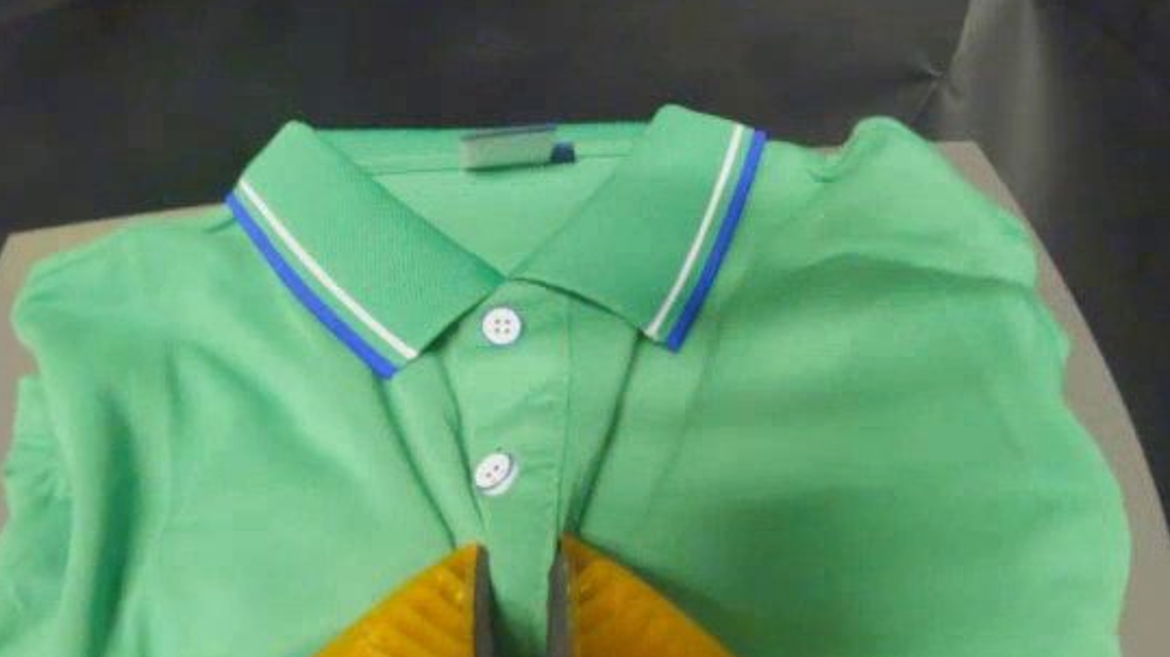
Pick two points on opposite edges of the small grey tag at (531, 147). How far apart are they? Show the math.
True size ≈ 3.3 cm
Opposite edges: (461, 152), (572, 145)
Apparent size = √((572 - 461)² + (152 - 145)²) = 111 px
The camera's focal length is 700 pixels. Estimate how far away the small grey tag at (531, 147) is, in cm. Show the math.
Depth = focal length · true size / apparent size = 700 · 3.3 / 111 = 20.8 cm
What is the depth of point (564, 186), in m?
0.20
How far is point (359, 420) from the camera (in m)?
0.16
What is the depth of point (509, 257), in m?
0.18
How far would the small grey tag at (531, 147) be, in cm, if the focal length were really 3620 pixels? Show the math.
Depth = focal length · true size / apparent size = 3620 · 3.3 / 111 = 107.6 cm
